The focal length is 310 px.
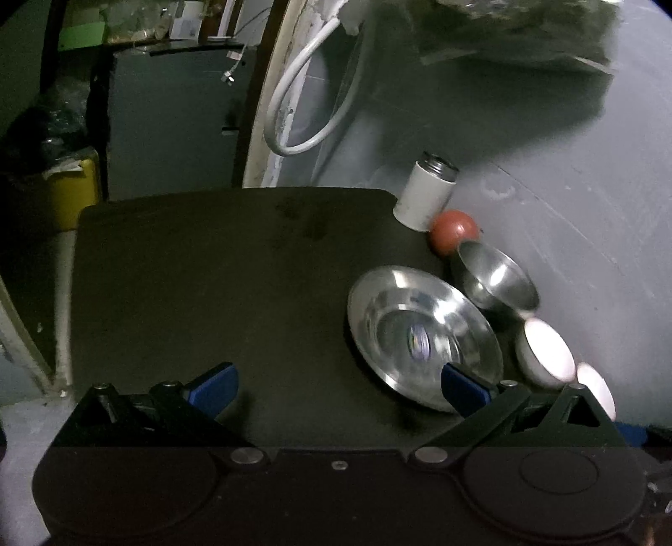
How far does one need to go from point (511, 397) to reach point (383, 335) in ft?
0.638

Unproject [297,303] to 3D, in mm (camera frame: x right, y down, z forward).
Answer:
(-41, 15, 274)

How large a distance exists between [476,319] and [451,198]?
22.4 cm

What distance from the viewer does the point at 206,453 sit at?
0.182 feet

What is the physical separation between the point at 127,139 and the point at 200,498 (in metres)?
0.995

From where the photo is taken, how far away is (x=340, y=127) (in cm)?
60.9

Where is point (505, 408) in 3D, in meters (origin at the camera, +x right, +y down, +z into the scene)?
(0.045, 0.034, 0.074)

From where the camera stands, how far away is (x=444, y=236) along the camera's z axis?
0.390 meters

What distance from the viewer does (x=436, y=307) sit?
30.7 centimetres

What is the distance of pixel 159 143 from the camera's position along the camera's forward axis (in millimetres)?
743

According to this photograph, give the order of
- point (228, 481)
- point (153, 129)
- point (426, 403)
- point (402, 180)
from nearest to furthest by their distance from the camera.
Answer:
point (228, 481) < point (426, 403) < point (402, 180) < point (153, 129)

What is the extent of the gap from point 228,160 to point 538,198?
89.4 cm

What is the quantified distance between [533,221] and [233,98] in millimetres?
842

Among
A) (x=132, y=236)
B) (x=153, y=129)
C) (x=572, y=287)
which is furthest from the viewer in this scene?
(x=153, y=129)

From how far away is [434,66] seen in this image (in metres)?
0.397

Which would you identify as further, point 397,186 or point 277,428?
point 397,186

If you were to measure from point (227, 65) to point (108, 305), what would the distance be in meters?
0.802

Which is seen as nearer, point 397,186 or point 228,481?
point 228,481

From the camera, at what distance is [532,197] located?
341 millimetres

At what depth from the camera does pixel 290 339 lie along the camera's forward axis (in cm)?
24.3

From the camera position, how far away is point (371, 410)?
218 millimetres

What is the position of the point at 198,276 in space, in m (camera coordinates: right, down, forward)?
(-0.130, -0.009, 0.258)

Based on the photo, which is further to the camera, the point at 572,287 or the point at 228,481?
the point at 572,287
